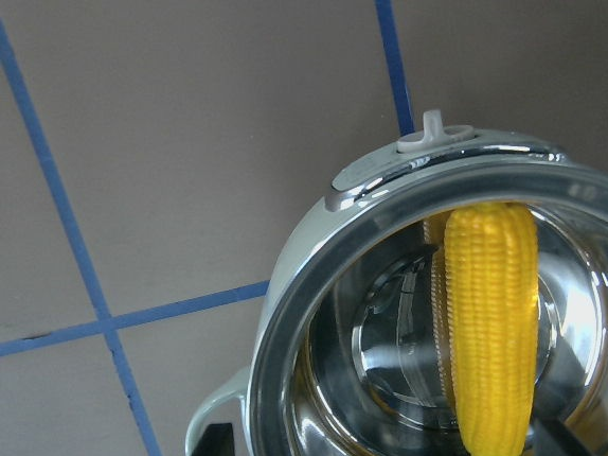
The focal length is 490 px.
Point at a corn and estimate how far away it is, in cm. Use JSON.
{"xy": [494, 339], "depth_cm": 25.7}
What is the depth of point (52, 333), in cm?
34.5
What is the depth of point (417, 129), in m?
0.32
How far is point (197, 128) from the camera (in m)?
0.32
